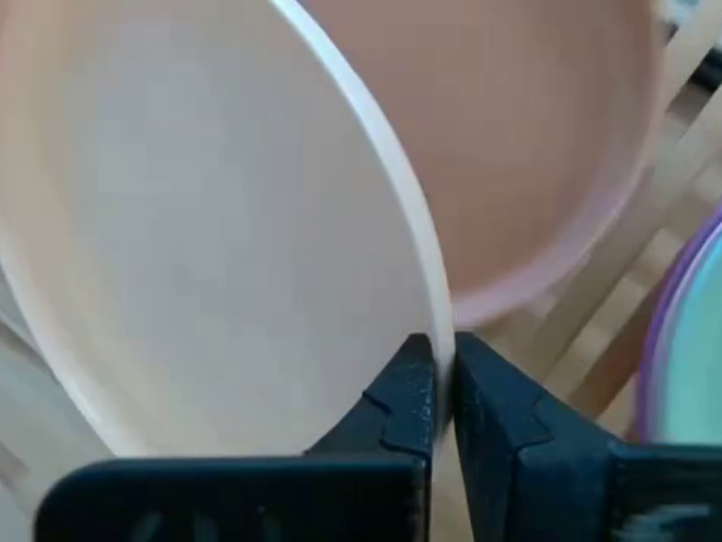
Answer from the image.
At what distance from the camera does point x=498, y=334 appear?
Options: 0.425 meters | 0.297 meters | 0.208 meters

0.208 meters

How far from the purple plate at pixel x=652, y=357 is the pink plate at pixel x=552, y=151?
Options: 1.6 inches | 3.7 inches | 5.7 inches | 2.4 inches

3.7 inches

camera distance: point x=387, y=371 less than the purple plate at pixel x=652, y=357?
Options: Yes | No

Yes

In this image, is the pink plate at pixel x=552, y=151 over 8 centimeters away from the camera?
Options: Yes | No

Yes

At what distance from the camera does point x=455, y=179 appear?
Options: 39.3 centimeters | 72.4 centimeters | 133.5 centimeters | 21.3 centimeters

21.3 centimeters

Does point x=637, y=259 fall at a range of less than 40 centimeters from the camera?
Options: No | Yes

Yes

